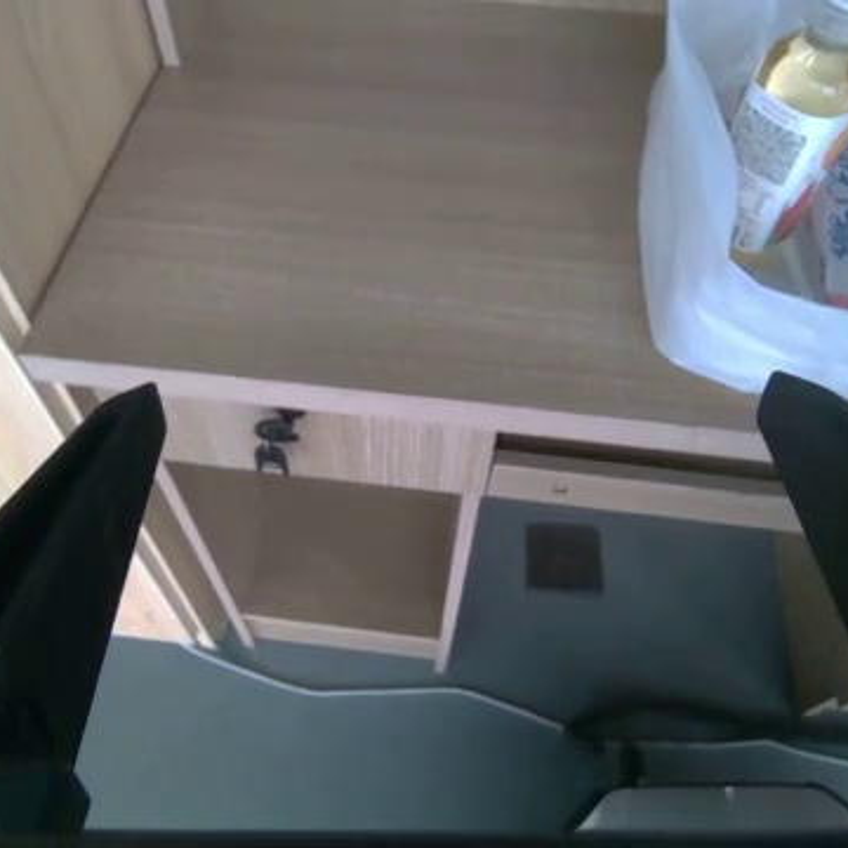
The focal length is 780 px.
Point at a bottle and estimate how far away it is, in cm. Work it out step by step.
Position in the image: (813, 83)
Edges: (746, 96), (845, 146)
Apparent size = √((845 - 746)² + (146 - 96)²) = 111 px
Actual size ≈ 6.4 cm
Depth = focal length × actual size / apparent size = 780 × 6.4 / 111 = 45.0 cm
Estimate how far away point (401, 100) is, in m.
0.625
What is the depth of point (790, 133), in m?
0.445
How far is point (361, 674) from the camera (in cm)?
106.2
